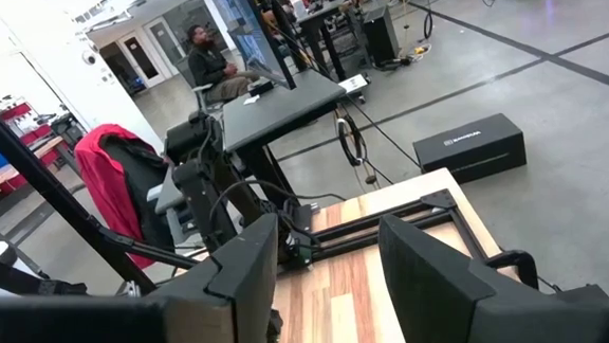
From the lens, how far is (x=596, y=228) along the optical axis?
1490 mm

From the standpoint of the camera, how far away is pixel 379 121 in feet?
10.080

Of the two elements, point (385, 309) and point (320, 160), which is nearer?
point (385, 309)

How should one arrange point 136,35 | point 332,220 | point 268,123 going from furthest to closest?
point 136,35 → point 268,123 → point 332,220

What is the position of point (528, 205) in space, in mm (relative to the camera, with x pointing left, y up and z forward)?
(-1105, -170, 1718)

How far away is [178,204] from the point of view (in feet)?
3.887

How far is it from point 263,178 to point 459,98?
2.213 meters

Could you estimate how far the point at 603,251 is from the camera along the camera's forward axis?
140.3cm

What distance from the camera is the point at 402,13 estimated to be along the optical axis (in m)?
5.209

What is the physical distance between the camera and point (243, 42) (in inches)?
48.44

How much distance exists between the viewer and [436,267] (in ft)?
0.233

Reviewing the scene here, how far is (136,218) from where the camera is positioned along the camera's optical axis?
173.8cm

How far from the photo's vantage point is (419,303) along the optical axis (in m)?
0.078

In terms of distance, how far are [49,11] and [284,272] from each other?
419.4cm

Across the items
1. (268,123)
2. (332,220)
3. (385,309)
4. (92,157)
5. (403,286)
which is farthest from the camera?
(92,157)

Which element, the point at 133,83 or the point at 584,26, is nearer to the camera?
the point at 584,26

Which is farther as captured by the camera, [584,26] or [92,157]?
[584,26]

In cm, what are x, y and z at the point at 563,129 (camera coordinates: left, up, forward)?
(-153.3, 24.8, 206.0)

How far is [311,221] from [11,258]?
9.729ft

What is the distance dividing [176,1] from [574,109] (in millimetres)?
4589

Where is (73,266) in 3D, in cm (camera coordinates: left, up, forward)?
(199.0, -81.5, 289.3)

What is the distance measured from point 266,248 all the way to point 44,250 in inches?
167.08

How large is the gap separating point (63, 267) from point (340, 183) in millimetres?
2528
